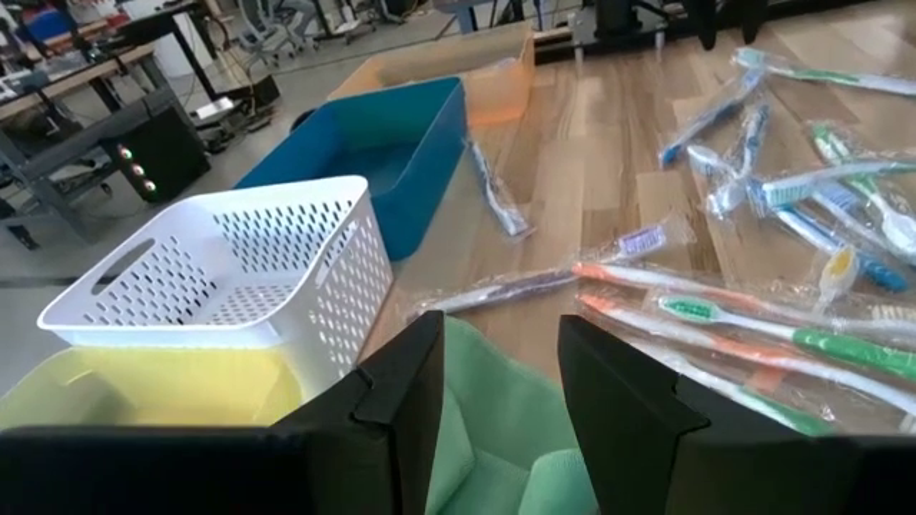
With col = int(2 * x / width), which index would the white basket at 255,272 get, column 1 or column 0? -> column 0
From the middle of the image, which direction, right or left, should a sideways sweep go so that it reaches the border having never met the yellow bin at 96,385? -> right
